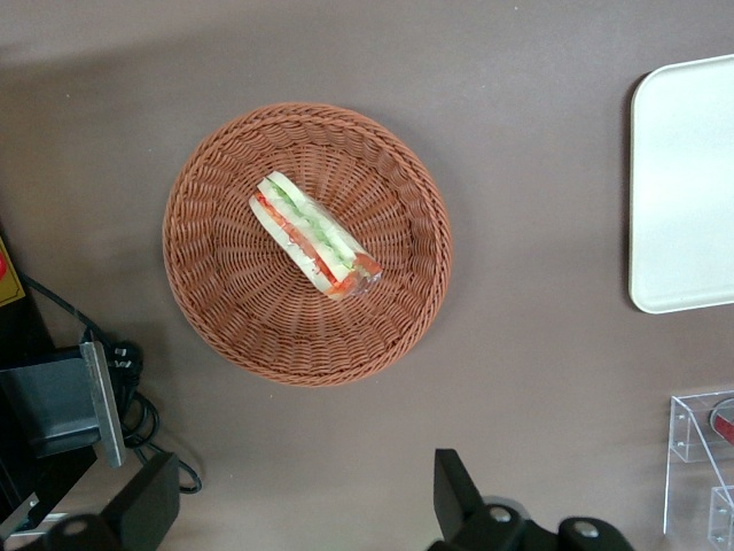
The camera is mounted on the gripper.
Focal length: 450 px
> Taking 80 cm as the threshold, is the sandwich at (315, 232) beyond it from the camera? Yes or no?
No
> Where along the depth axis is the spot at (362, 40), counting from the camera?
Around 44.1 cm
> Let me know the depth of the tray at (676, 230).
Around 49.2 cm
> Find the depth of the spot at (390, 44).
Around 44.2 cm
> How far does the sandwich at (315, 232) sit from the spot at (362, 40)?
Around 20.6 cm
> Determine whether the spot at (438, 393) or the spot at (155, 78) is closer to the camera.
The spot at (155, 78)
> How far from the camera would you say the spot at (510, 279) is?
Around 50.8 cm
> At what distance from the camera does the spot at (117, 199) appear?
Around 48.1 cm
